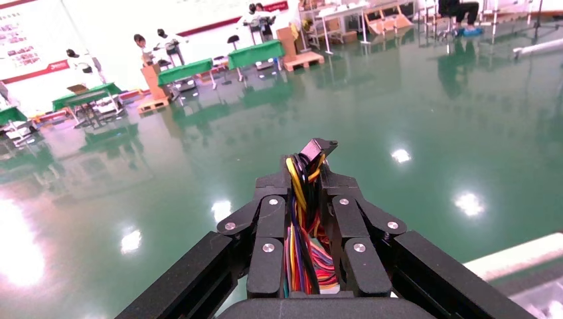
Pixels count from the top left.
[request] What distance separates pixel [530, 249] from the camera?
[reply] around 0.398 metres
